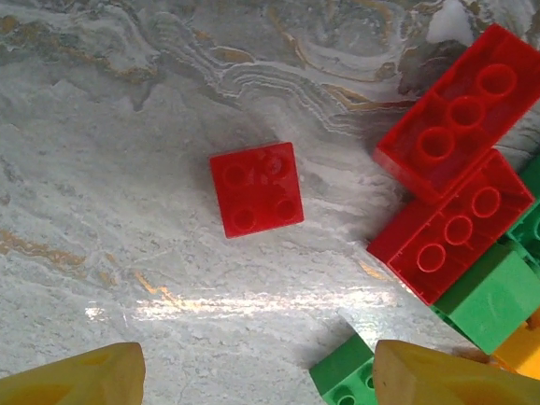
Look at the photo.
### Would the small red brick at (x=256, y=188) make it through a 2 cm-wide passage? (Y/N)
N

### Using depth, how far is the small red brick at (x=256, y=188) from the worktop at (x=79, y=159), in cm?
roughly 7.1 cm

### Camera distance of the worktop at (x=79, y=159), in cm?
roughly 14.4 cm

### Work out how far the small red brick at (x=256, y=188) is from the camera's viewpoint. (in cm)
roughly 13.8 cm

